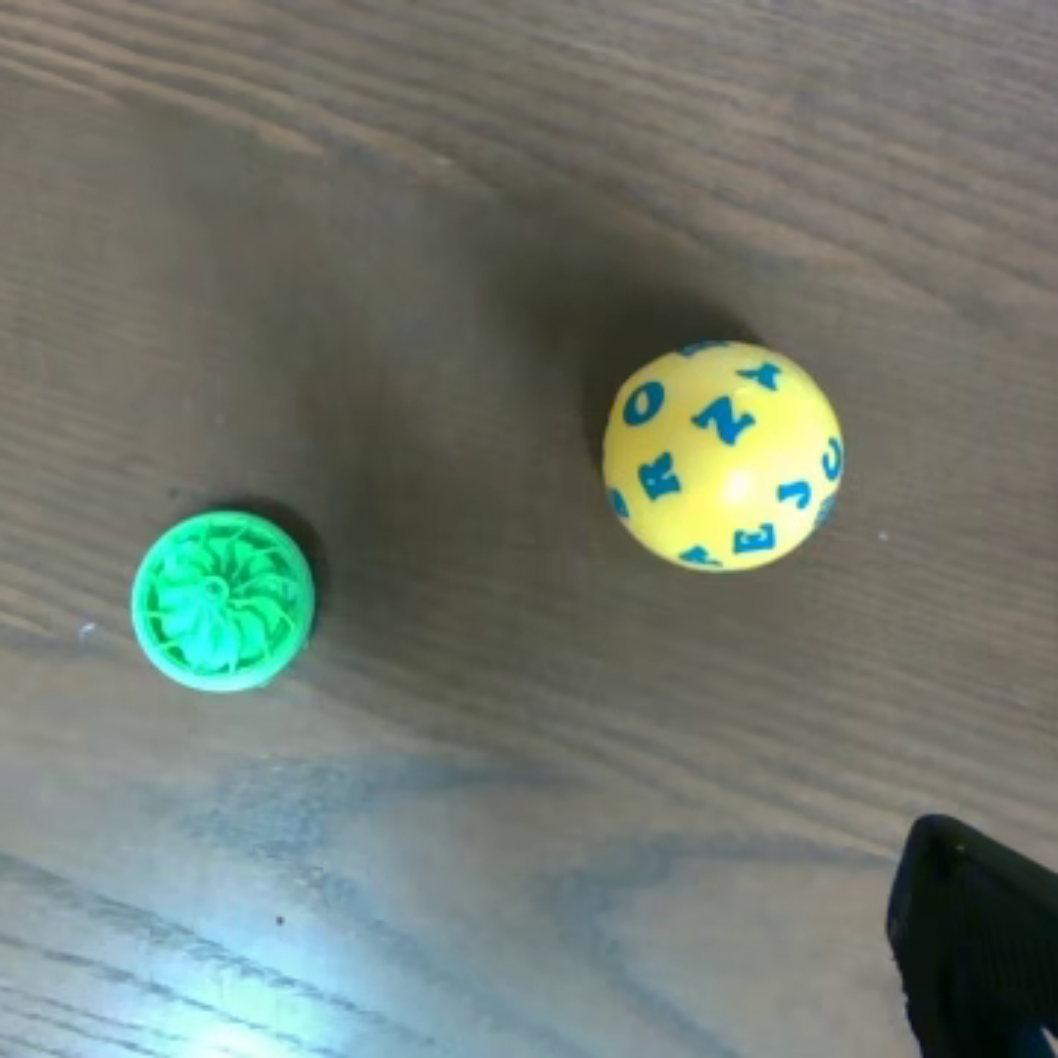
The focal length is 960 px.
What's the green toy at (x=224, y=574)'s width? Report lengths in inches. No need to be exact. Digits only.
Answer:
2
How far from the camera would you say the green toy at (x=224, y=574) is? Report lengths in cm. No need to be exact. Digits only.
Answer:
27
